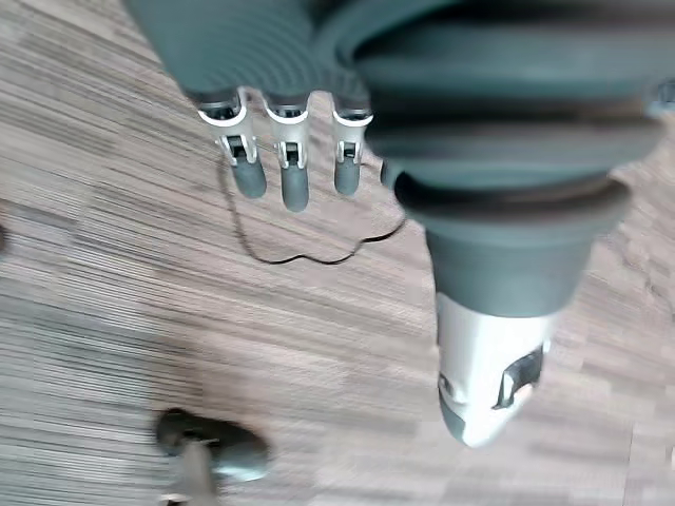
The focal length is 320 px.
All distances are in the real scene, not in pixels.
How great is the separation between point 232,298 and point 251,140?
0.408 m

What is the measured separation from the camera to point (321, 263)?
58.6 cm

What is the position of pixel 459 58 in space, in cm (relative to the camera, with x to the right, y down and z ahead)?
(1.7, -3.0, 4.7)

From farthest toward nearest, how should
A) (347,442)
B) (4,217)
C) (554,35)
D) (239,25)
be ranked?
(347,442), (4,217), (239,25), (554,35)

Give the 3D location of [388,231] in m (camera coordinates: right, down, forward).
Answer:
(0.086, -0.062, 0.646)

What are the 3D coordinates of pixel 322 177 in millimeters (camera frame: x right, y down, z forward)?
(-45, -157, 590)

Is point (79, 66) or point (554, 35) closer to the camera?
point (554, 35)

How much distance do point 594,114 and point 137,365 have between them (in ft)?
1.837

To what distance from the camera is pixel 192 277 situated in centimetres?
49.3

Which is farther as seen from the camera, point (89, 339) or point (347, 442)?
point (347, 442)

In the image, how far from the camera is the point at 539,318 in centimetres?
6.4

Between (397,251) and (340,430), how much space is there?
14.19 inches

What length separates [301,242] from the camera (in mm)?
571

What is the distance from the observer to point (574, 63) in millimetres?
45

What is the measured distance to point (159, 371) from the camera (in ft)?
1.546

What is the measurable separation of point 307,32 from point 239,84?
0.089 ft

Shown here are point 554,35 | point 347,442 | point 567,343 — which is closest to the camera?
point 554,35

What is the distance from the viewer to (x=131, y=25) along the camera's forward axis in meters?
0.470

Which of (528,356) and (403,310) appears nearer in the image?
(528,356)

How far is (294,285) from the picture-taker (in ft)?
1.850

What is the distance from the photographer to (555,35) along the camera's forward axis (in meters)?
0.043

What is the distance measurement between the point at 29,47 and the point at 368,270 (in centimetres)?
59.9

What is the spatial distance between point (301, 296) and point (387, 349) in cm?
21.1
